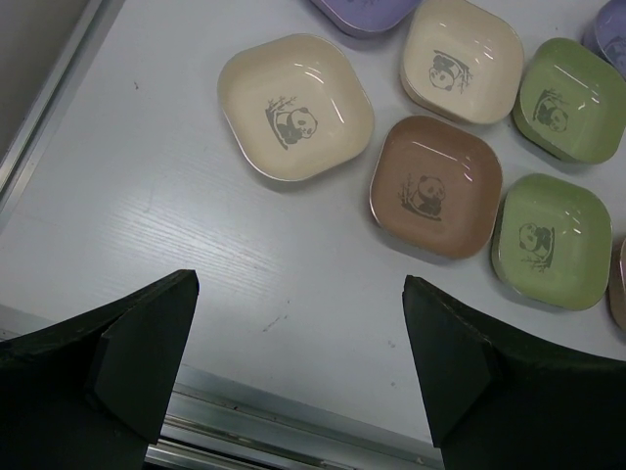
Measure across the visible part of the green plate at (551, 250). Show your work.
Actual span: about 14.0 cm
Edge pixels: (539, 300), (571, 184)
Span in pixels = sqrt((571 - 539)^2 + (300 - 184)^2) = 120 px
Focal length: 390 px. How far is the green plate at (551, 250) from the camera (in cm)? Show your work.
Distance = focal length * actual span / span in pixels = 390 * 14.0 / 120 = 45.5 cm
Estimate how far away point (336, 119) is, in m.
0.42
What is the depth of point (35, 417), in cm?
6.6
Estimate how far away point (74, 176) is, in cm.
36.2
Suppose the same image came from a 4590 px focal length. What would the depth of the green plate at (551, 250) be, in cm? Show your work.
Distance = focal length * actual span / span in pixels = 4590 * 14.0 / 120 = 535.5 cm
